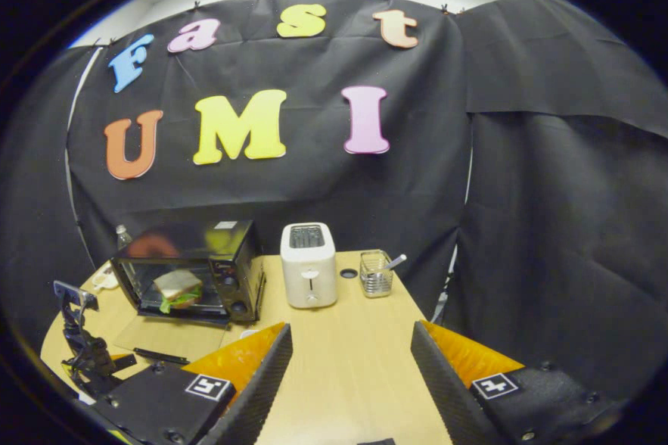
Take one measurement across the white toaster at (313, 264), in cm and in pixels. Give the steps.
Actual size ≈ 11.7 cm
Endpoints: (282, 266), (334, 264)
Apparent size = √((334 − 282)² + (266 − 264)²) = 52 px
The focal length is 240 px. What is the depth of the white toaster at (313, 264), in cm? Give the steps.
Depth = focal length × actual size / apparent size = 240 × 11.7 / 52 = 54.0 cm
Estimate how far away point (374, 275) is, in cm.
60.2
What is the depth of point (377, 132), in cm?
78.4
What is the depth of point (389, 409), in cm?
29.5
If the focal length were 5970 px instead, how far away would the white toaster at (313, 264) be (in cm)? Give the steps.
Depth = focal length × actual size / apparent size = 5970 × 11.7 / 52 = 1343.2 cm
